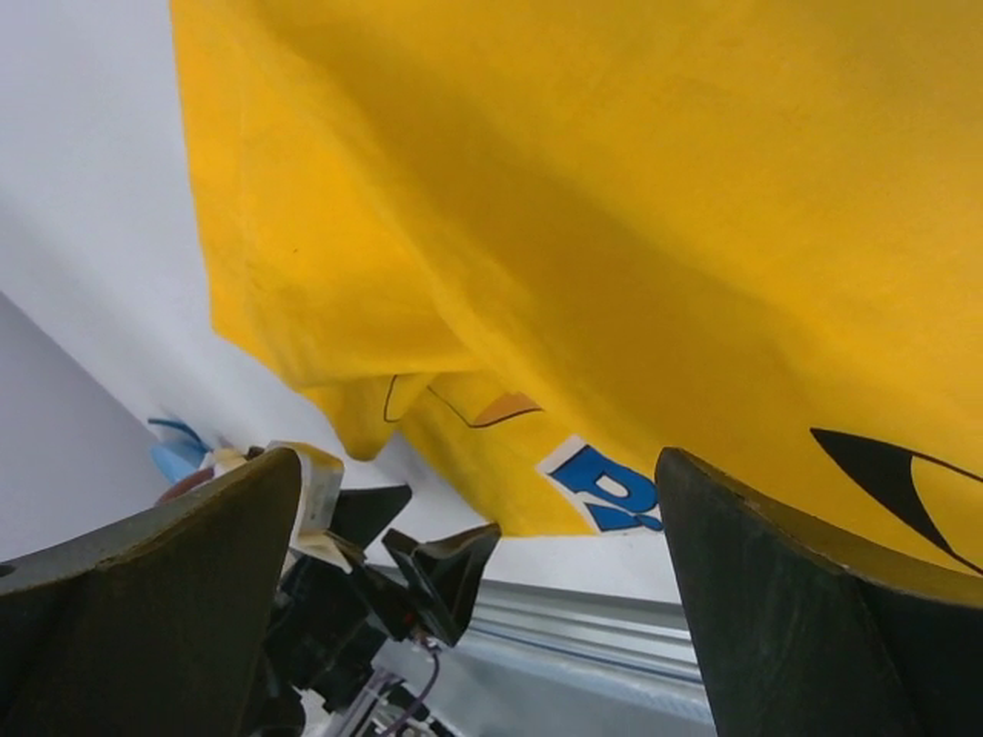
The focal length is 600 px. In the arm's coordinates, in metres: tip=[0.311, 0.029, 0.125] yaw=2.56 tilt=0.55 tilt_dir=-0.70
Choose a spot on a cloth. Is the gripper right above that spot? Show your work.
Cloth: pixel (633, 226)
Going straight down, the gripper lands at: (640, 242)
Gap right in the image ≈ -0.003 m
Gap up in the image ≈ 0.006 m
Image right, in the arm's axes = (cos(yaw), sin(yaw)) = (cos(2.56), sin(2.56)) = (-0.836, 0.549)
Image up, in the arm's axes = (-sin(yaw), cos(yaw)) = (-0.549, -0.836)
Move = gap right × image right + gap up × image up = -0.003 × (-0.836, 0.549) + 0.006 × (-0.549, -0.836) = (-0.001, -0.007) m
Goal = tip + move = (0.311, 0.029) + (-0.001, -0.007) = (0.310, 0.022) m
Distance to move = √((-0.001)² + (-0.007)²) = 0.007 m
Lined up (within 0.02 m)? 0.007 < 0.02, so yes
